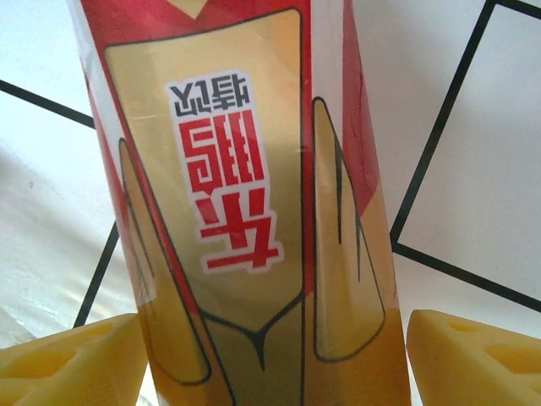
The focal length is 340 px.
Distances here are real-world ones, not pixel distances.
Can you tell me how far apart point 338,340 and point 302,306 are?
0.01 meters

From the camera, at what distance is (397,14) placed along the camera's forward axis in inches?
4.92

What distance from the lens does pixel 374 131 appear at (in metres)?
0.12

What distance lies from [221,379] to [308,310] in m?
0.02

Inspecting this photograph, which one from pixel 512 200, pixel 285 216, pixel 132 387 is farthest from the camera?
pixel 512 200

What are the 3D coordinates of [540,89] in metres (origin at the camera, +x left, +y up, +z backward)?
(-0.100, 0.043, -0.122)

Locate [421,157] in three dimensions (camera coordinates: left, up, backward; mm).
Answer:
(-57, 18, -125)

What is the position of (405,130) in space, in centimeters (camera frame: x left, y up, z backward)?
(-5.1, 2.8, -12.5)

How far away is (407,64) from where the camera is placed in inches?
4.92

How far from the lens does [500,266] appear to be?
0.12m

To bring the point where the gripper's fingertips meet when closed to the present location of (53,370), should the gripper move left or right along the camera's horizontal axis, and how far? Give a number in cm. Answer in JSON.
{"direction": "left", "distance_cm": 4.8}

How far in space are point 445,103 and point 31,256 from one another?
0.563 feet

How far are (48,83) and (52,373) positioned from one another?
113 millimetres

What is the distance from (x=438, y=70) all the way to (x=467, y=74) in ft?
0.04

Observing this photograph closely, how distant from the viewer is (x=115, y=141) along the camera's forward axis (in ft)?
0.20

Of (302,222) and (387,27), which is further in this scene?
(387,27)

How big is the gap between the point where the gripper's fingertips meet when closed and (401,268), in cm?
5.8

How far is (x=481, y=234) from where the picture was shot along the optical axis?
12.4 cm

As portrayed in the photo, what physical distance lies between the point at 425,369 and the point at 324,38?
0.263 ft

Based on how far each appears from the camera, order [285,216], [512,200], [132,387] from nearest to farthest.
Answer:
[285,216] → [132,387] → [512,200]

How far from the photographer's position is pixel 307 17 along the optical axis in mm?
58

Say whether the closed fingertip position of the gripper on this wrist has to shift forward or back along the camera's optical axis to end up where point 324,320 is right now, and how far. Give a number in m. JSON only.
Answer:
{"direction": "back", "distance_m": 0.032}

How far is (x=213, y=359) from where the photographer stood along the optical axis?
0.06 meters

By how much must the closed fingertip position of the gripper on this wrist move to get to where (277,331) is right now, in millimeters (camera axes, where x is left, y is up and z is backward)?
(1, 12, 32)

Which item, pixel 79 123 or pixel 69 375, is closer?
pixel 69 375

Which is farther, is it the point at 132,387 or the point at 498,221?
the point at 498,221

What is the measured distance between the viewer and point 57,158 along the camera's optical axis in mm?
132
